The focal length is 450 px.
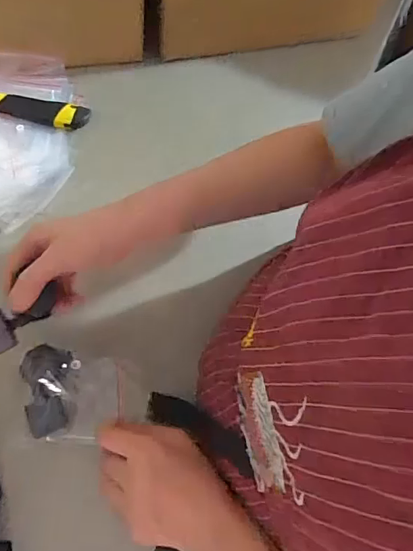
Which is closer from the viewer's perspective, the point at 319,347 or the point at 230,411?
the point at 319,347

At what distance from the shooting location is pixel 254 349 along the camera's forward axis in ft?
1.024

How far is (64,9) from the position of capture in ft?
1.879

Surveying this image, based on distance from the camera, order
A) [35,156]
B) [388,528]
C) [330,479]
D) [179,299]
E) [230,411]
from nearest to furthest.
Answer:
[388,528] < [330,479] < [230,411] < [179,299] < [35,156]

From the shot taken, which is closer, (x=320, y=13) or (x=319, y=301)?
(x=319, y=301)

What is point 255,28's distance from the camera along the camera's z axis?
2.073 ft

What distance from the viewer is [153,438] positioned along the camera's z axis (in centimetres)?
40.0

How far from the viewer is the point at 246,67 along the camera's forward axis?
0.679 metres

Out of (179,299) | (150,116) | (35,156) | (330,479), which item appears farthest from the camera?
(150,116)

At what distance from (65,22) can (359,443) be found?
63.8cm

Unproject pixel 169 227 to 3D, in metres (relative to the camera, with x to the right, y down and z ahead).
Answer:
(-0.039, -0.049, 0.437)

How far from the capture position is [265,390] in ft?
0.972

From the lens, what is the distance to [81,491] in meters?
0.440

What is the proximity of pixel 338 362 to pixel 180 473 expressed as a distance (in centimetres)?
20.2

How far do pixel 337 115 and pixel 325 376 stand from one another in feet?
0.821

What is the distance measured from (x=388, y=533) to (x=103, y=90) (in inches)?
23.40

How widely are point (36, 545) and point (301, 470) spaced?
0.293m

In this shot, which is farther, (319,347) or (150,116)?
(150,116)

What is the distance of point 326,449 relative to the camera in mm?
251

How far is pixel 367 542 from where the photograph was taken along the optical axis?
225mm

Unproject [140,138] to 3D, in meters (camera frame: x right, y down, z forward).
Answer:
(-0.096, -0.197, 0.616)

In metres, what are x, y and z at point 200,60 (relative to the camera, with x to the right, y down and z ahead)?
(-0.012, -0.327, 0.656)

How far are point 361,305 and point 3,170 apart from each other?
482mm
